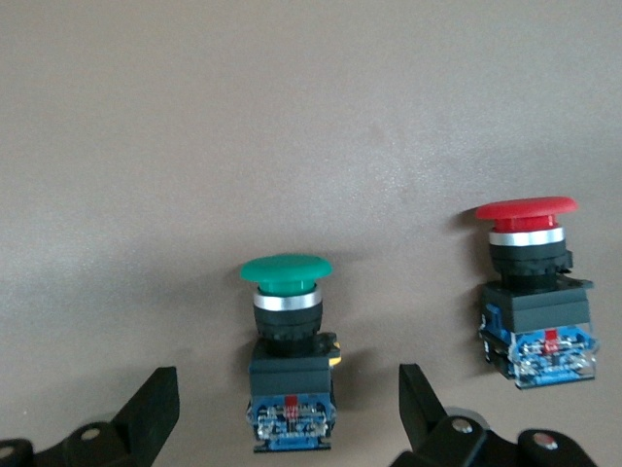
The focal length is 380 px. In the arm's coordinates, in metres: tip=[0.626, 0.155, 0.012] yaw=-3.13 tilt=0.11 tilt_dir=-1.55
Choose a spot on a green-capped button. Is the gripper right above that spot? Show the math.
Green-capped button: at (287, 341)
Where the gripper would land: (288, 372)
Error right in the image ≈ 0.000 m
Error up in the image ≈ 0.017 m
Image right, in the arm's axes = (cos(yaw), sin(yaw)) = (cos(-3.13), sin(-3.13)) = (-1.000, -0.012)
Image up, in the arm's axes = (-sin(yaw), cos(yaw)) = (0.012, -1.000)
Move = error right × image right + error up × image up = 0.000 × (-1.000, -0.012) + 0.017 × (0.012, -1.000) = (0.000, -0.017) m
New position = tip + move = (0.626, 0.155) + (0.000, -0.017) = (0.626, 0.138) m
Distance to move = √(0.000² + (-0.017)²) = 0.017 m
Lined up (within 0.02 m)? 0.017 < 0.02, so yes
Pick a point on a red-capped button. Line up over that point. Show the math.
Red-capped button: at (529, 291)
Where the gripper would land: (288, 372)
Error right in the image ≈ 0.100 m
Error up in the image ≈ 0.035 m
Image right, in the arm's axes = (cos(yaw), sin(yaw)) = (cos(-3.13), sin(-3.13)) = (-1.000, -0.012)
Image up, in the arm's axes = (-sin(yaw), cos(yaw)) = (0.012, -1.000)
Move = error right × image right + error up × image up = 0.100 × (-1.000, -0.012) + 0.035 × (0.012, -1.000) = (-0.100, -0.036) m
New position = tip + move = (0.626, 0.155) + (-0.100, -0.036) = (0.526, 0.119) m
Distance to move = √((-0.100)² + (-0.036)²) = 0.106 m
Lined up before moving (within 0.02 m)? 0.106 ≥ 0.02, so no
